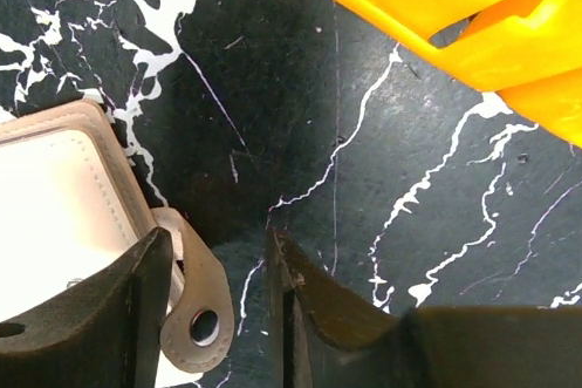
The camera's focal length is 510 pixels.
end effector tip to the card holder at pixel x=18, y=202 distance: 6cm
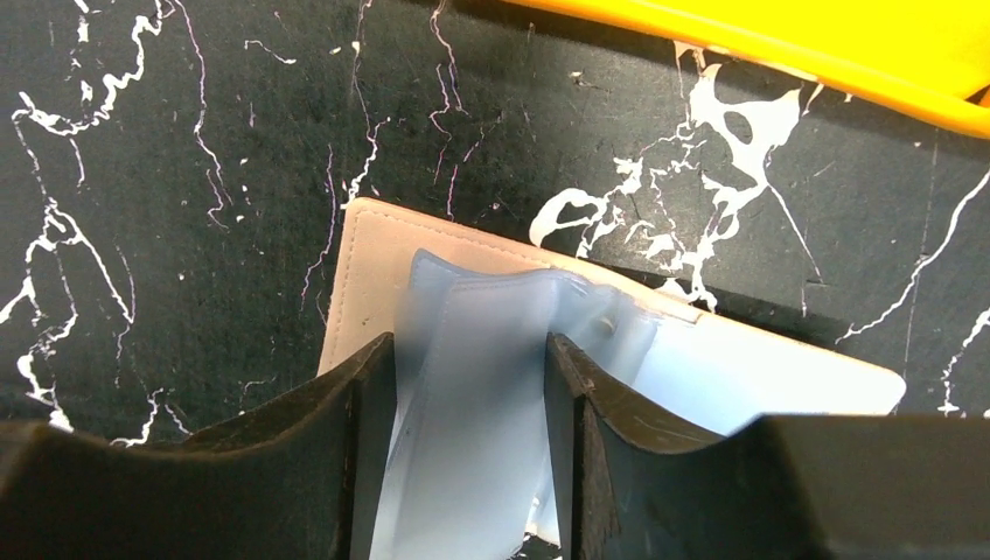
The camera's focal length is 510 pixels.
end effector tip to the orange tray at pixel x=898, y=53 distance: 11cm
